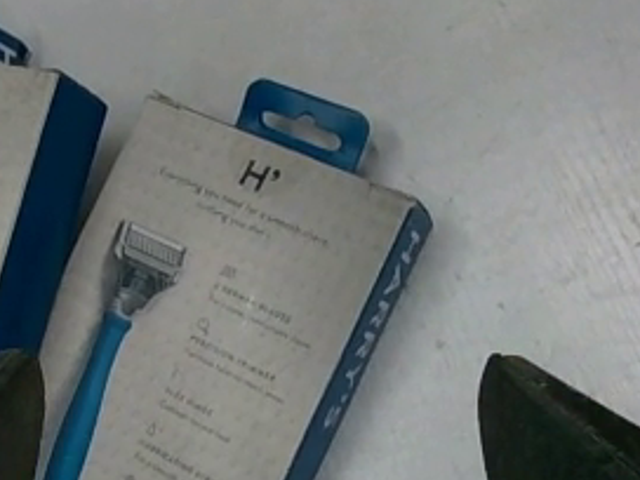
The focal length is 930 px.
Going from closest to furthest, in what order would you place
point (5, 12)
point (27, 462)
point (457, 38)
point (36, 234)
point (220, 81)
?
point (27, 462), point (36, 234), point (457, 38), point (220, 81), point (5, 12)

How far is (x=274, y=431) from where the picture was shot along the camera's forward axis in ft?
0.990

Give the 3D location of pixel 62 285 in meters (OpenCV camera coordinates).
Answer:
(-0.095, 0.017, 0.335)

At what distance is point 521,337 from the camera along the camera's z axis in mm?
320

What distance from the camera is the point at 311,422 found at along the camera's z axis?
300 millimetres

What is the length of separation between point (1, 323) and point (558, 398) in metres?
0.235

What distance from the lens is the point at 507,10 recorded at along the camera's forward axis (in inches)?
13.64

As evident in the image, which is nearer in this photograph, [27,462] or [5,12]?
[27,462]

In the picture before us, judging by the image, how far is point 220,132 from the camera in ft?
1.084

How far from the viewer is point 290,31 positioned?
0.371 metres

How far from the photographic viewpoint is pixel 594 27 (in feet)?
1.102

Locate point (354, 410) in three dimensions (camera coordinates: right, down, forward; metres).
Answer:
(0.012, 0.060, 0.330)

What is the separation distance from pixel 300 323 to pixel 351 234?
1.34 inches

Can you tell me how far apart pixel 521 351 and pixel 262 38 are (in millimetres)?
160

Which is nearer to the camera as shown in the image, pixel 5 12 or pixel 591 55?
pixel 591 55

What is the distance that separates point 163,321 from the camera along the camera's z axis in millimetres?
320

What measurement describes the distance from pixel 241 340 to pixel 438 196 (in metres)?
0.089

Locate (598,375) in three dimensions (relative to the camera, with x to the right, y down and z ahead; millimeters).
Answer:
(91, 45, 310)

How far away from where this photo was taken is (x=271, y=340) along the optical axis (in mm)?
308

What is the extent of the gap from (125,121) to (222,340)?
12.0 cm

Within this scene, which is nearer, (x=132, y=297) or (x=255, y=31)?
(x=132, y=297)

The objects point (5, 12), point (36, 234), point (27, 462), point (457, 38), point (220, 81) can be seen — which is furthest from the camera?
point (5, 12)

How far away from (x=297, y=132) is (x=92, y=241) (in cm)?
8.5
